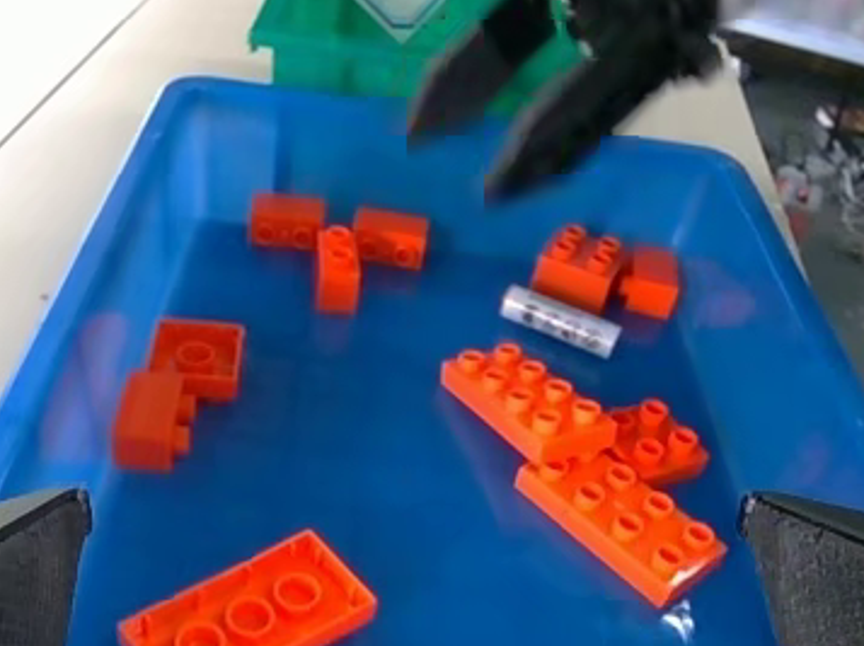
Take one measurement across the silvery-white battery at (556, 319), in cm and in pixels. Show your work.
Physical size ≈ 4.3 cm
Endpoints: (503, 298), (613, 343)
Size in pixels = √((613 − 503)² + (343 − 298)²) = 119 px
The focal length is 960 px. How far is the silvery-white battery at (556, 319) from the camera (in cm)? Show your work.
Distance from the camera = focal length × physical size ÷ size in pixels = 960 × 4.3 ÷ 119 = 34.7 cm
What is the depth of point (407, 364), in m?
0.333
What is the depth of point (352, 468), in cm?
29.2
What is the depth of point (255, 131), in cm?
36.7
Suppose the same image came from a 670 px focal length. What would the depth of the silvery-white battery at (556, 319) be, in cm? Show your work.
Distance from the camera = focal length × physical size ÷ size in pixels = 670 × 4.3 ÷ 119 = 24.2 cm
